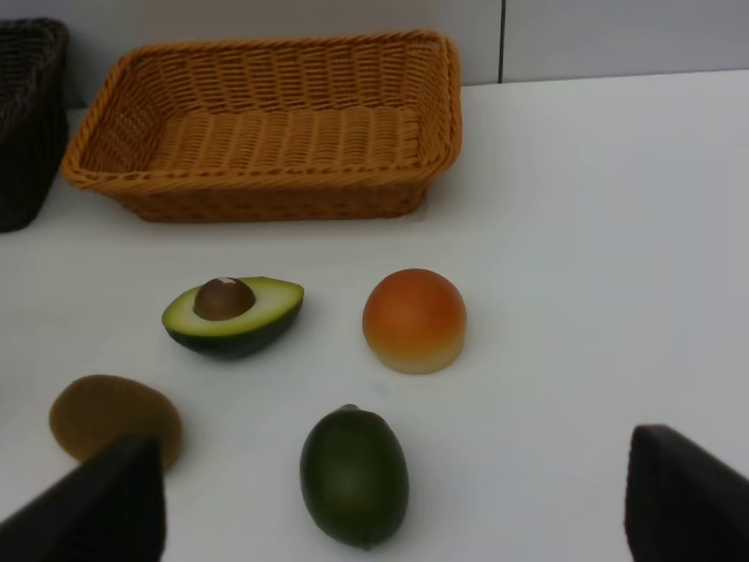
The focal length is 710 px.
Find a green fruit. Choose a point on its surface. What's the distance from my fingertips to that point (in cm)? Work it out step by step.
Where the fingertips would meet: pixel (391, 459), depth: about 12.0 cm
Green fruit: pixel (356, 474), depth: about 35.1 cm
Forward = object depth - fingertip depth = 35.1 - 12.0 = 23.1 cm
Right of the fingertips: about -1.3 cm
Down from the fingertips: about 6.5 cm
Total distance = sqrt(forward^2 + right^2 + down^2) = sqrt(23.1^2 + (-1.3)^2 + 6.5^2) = 24.0 cm
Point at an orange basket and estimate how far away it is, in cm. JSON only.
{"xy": [269, 130], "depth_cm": 66.0}
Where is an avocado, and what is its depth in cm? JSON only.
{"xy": [235, 314], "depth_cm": 44.9}
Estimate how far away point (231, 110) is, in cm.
68.0
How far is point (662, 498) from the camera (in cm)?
10.5
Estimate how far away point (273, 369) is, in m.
0.468
